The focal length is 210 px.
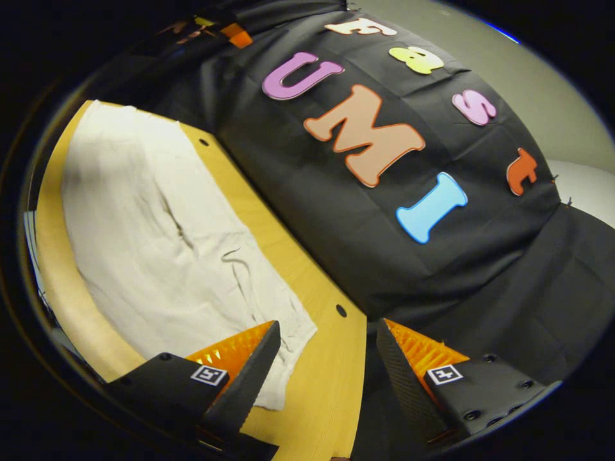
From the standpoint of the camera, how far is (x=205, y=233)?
37.1 centimetres

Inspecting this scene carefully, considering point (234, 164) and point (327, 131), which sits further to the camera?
point (234, 164)

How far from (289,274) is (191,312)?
0.35 m

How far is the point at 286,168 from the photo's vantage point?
0.76m

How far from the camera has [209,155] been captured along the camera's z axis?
71.4 centimetres

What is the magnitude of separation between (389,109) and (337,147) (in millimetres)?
279

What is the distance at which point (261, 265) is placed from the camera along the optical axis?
475 mm

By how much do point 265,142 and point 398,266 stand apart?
29.70 inches

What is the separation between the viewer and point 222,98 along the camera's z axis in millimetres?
718

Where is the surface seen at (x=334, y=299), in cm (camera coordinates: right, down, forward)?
(8.6, 26.2, 65.0)

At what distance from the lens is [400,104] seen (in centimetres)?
60.5

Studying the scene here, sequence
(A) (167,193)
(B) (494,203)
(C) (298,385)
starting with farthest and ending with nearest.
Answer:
(B) (494,203)
(A) (167,193)
(C) (298,385)

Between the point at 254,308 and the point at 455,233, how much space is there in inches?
31.83

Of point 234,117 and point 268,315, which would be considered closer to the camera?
point 268,315

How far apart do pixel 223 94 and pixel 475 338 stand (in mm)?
1689

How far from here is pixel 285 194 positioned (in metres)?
0.79

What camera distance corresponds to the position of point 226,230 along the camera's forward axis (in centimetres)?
45.1

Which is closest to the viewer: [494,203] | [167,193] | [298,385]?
[298,385]

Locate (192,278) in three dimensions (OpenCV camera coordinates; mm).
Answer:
(-175, 79, 268)

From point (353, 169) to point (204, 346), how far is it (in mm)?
721

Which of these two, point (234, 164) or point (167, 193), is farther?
point (234, 164)

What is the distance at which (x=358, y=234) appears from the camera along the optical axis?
0.73m

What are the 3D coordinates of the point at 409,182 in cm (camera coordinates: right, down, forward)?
(37.5, -20.6, 68.4)
